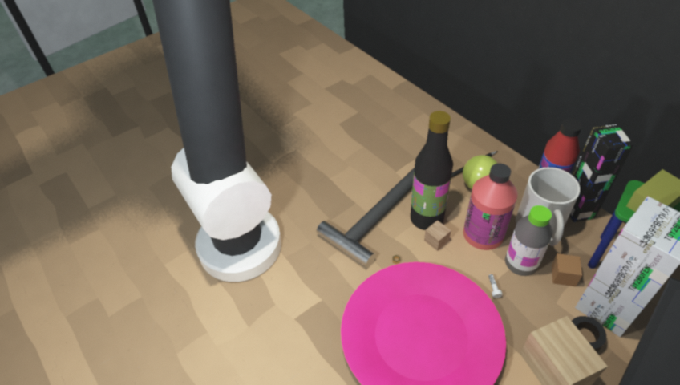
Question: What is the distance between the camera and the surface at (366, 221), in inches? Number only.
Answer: 34.7

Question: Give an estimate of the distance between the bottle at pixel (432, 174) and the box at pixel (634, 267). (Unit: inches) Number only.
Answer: 11.7

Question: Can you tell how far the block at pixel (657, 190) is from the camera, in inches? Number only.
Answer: 28.0

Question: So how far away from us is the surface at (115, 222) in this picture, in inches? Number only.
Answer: 37.0

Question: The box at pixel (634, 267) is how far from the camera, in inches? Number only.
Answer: 25.9

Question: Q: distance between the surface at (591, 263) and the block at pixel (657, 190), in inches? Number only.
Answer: 6.5

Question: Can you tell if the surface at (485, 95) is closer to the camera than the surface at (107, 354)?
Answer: no

